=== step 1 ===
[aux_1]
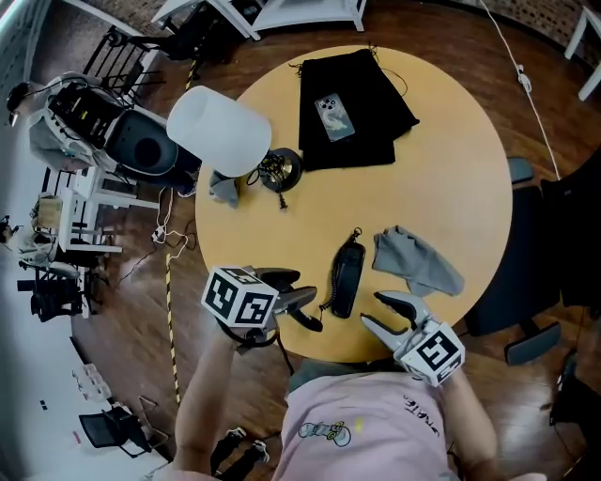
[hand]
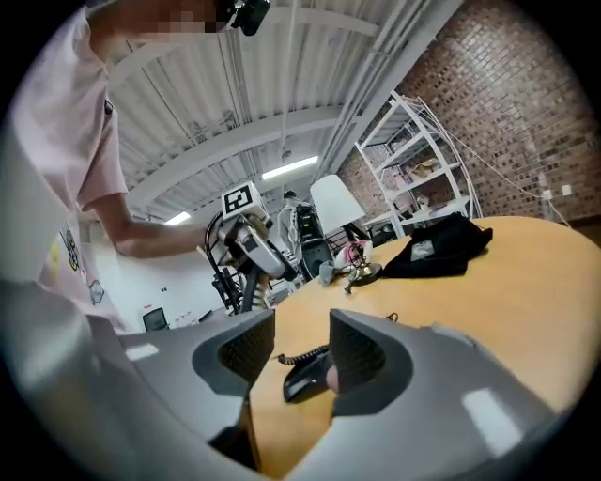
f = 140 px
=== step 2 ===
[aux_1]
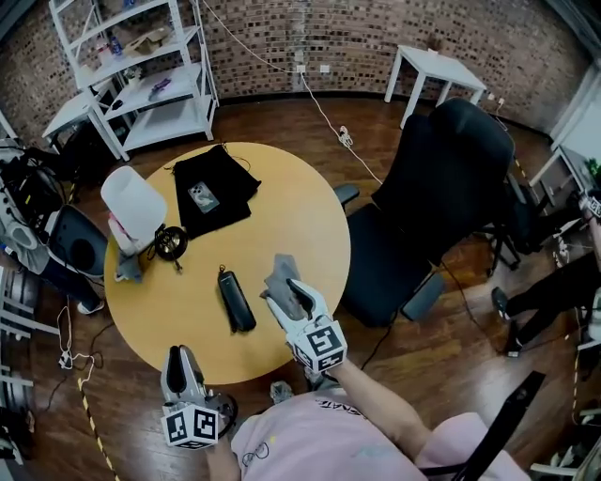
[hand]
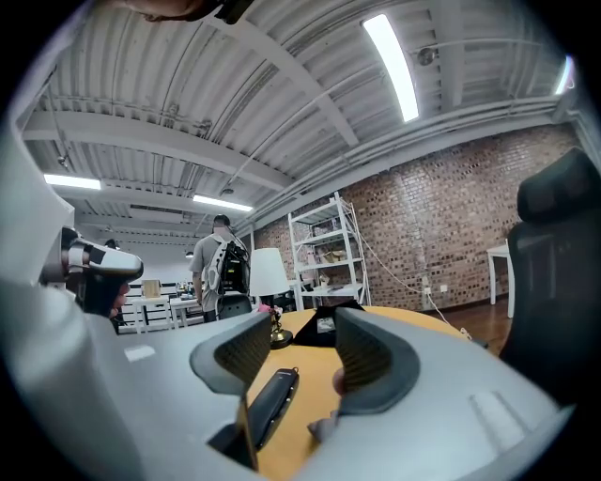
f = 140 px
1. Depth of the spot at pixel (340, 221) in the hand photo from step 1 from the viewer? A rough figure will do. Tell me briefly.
Maybe 445mm.
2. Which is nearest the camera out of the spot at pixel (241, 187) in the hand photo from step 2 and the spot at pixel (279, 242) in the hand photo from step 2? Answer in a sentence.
That's the spot at pixel (241, 187) in the hand photo from step 2.
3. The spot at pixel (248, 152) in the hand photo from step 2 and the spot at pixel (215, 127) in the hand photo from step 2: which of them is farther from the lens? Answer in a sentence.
The spot at pixel (248, 152) in the hand photo from step 2 lies farther out.
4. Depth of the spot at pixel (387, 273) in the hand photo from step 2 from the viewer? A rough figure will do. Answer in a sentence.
It's about 2126mm away.
